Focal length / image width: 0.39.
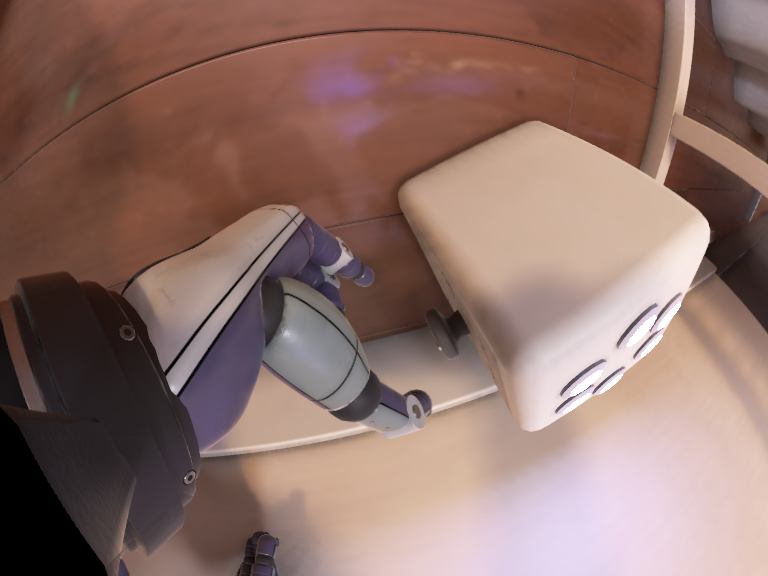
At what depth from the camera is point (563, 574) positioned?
0.138m

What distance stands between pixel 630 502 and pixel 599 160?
1.003 ft

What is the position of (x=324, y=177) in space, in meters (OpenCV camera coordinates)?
(-0.042, -0.077, 0.199)

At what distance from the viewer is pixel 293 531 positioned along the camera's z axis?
191 millimetres

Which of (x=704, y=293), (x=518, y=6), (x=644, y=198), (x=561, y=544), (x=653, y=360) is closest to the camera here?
(x=644, y=198)

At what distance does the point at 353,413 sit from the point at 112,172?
0.225 m

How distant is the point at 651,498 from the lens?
0.531 feet

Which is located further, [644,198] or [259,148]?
[259,148]

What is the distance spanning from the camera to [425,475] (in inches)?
9.02

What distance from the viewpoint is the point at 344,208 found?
0.721ft

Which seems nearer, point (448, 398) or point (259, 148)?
point (259, 148)

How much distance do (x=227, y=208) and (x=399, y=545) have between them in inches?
11.62

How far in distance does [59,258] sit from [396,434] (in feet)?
1.021

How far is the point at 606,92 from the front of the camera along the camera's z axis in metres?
0.192

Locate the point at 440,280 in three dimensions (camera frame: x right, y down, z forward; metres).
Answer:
(0.043, -0.006, 0.228)

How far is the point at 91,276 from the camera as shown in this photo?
0.180 meters

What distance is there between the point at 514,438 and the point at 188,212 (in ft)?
1.111

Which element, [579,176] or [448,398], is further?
[448,398]

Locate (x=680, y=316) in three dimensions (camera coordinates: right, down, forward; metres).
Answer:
(0.484, 0.047, 0.321)

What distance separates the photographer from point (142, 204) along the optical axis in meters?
0.165

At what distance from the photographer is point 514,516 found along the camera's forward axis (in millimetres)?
190

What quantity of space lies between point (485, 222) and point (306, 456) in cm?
24.9

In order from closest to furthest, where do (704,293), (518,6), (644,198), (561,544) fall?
(644,198) → (518,6) → (561,544) → (704,293)
